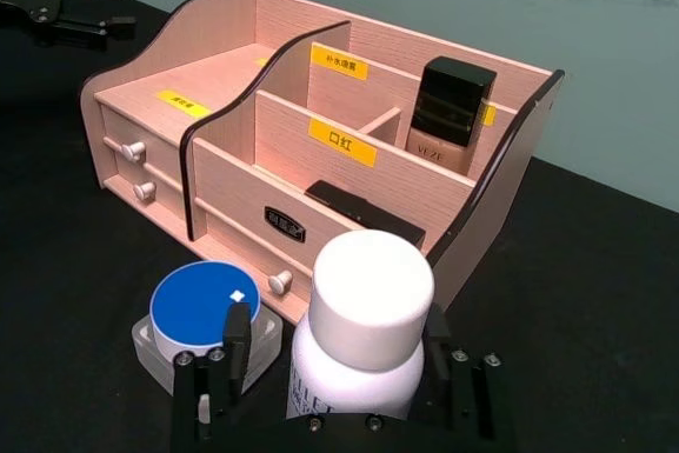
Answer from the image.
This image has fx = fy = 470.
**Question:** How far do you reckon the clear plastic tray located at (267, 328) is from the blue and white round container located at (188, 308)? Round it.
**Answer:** around 4 cm

